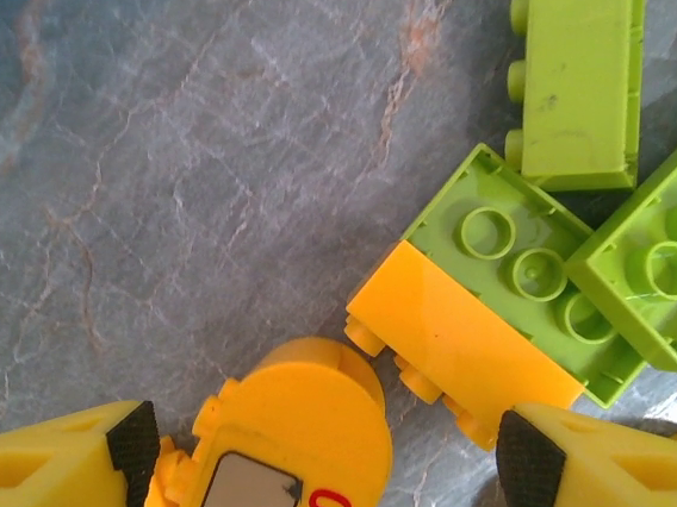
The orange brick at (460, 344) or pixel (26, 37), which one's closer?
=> The orange brick at (460, 344)
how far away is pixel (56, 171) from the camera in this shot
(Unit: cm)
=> Approximately 13.2 centimetres
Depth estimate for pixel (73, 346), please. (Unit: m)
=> Approximately 0.132 metres
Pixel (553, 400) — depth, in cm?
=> Approximately 9.7 centimetres
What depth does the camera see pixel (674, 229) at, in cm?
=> Approximately 10.8 centimetres
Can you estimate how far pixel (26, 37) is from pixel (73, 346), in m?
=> Approximately 0.092 metres
